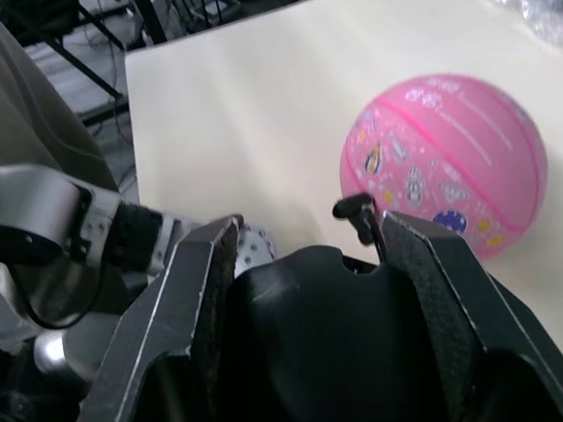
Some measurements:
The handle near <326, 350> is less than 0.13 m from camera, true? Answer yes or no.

Yes.

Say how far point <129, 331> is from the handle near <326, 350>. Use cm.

About 3.4 cm.

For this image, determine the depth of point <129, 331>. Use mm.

About 61 mm.

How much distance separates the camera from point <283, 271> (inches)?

About 3.4 in.

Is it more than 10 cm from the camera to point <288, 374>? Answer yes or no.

No.

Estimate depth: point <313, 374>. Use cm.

About 7.0 cm.

